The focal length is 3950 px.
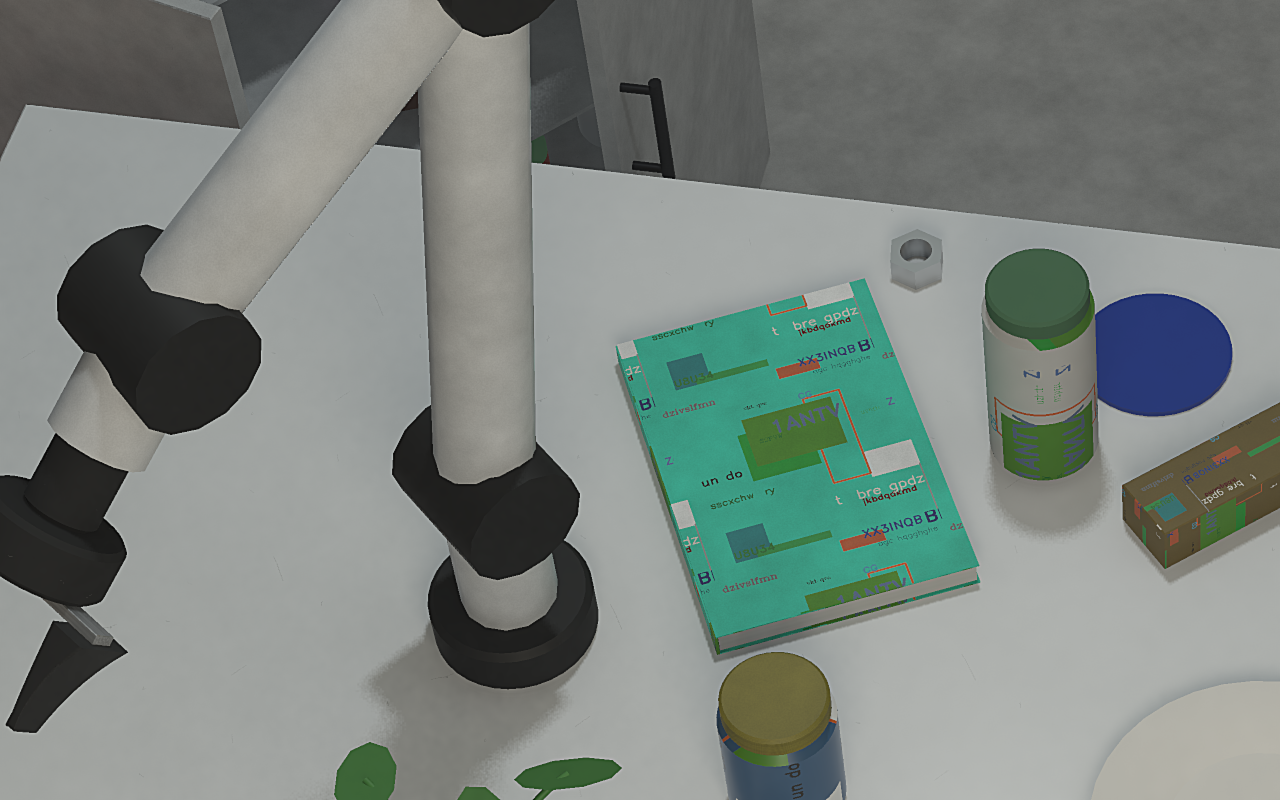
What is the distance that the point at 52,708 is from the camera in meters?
2.083

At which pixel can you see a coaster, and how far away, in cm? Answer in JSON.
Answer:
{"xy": [1159, 354], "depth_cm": 245.6}

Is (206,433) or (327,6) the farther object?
(327,6)

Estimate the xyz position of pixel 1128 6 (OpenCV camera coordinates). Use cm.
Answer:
(48.2, -38.8, 390.0)

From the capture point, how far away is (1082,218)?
3.731m

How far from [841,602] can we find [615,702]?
0.147m

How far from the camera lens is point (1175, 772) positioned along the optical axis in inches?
88.83

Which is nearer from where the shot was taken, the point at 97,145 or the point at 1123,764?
the point at 1123,764

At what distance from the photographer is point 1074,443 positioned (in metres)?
2.381

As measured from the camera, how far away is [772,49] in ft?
12.847

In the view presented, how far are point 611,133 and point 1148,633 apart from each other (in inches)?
40.77

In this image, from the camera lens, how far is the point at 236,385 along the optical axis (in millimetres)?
2061

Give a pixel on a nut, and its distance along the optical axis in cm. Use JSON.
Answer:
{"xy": [914, 248], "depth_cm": 252.8}

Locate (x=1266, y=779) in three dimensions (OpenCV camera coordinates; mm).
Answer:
(357, 216, 2251)

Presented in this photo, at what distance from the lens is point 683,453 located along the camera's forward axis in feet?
7.971

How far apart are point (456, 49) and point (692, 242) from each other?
579mm

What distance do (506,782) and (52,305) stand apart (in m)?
0.502

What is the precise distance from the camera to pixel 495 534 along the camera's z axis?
7.347 feet
